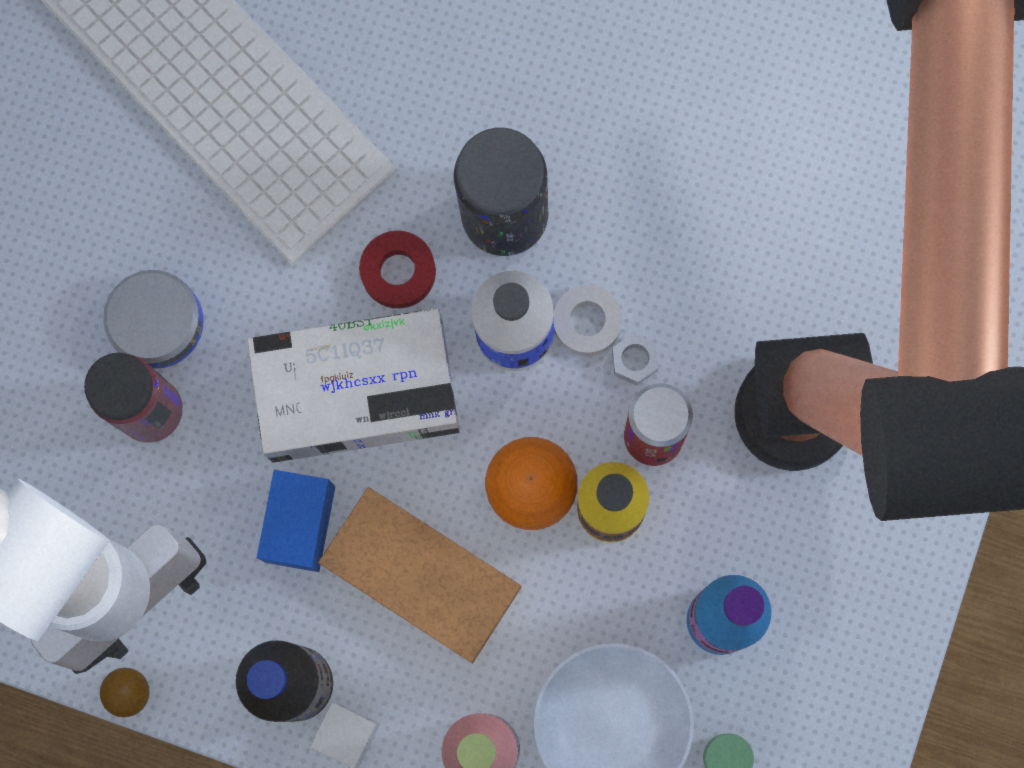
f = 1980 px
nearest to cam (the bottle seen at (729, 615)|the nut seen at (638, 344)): bottle
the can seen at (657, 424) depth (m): 1.63
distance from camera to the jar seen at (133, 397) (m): 1.64
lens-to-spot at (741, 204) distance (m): 1.80
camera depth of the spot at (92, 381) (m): 1.64
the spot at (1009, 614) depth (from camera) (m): 2.48
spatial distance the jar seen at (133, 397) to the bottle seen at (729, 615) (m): 0.52
